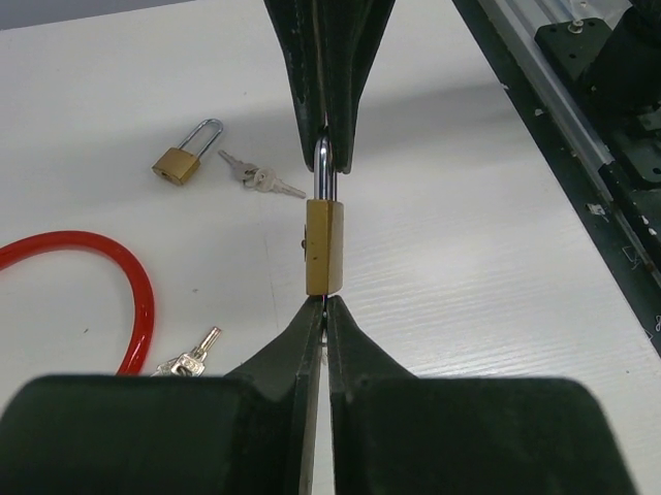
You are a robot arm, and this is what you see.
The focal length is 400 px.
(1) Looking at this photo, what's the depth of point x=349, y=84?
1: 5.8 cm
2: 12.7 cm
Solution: 2
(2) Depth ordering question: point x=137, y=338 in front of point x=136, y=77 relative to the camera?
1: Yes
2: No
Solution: 1
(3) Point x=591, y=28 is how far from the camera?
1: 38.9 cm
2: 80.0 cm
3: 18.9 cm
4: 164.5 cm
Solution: 1
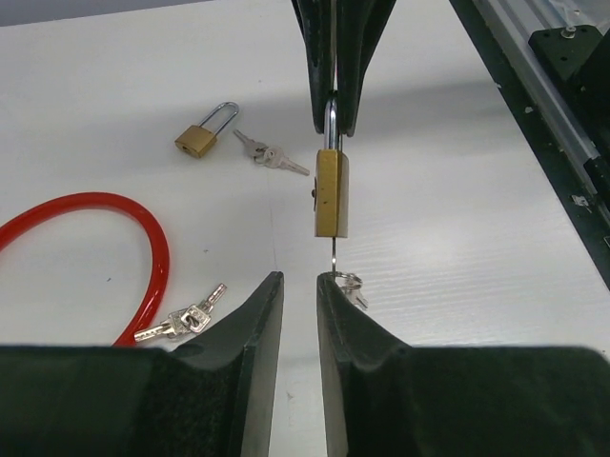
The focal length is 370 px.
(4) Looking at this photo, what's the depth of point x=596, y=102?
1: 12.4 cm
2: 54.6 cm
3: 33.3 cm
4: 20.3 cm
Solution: 3
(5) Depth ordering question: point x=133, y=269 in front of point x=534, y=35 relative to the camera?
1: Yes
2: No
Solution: 1
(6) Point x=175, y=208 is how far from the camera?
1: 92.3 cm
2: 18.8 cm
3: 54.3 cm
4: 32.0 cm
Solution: 4
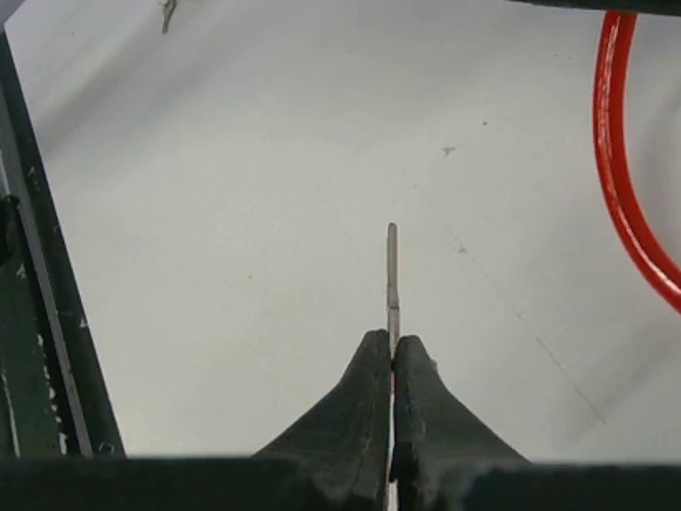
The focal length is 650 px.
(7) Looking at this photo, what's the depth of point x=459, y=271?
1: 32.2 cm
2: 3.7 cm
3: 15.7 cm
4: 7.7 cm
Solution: 1
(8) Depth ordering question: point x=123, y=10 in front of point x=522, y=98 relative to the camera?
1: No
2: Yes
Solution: 1
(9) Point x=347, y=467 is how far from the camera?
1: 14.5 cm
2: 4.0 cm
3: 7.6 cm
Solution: 3
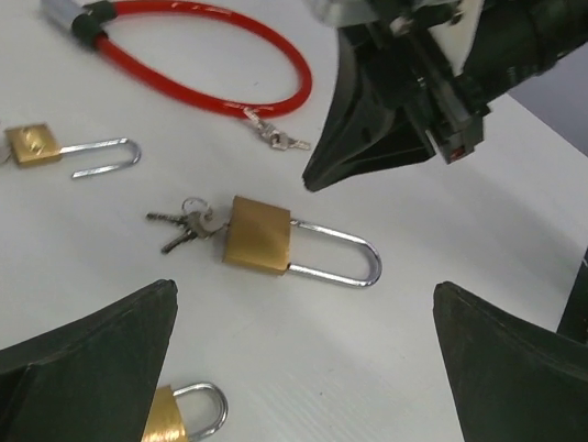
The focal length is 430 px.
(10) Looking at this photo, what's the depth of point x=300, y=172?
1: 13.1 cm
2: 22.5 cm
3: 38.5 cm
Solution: 3
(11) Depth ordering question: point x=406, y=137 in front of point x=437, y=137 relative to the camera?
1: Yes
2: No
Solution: 2
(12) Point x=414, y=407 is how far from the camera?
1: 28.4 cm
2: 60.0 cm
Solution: 1
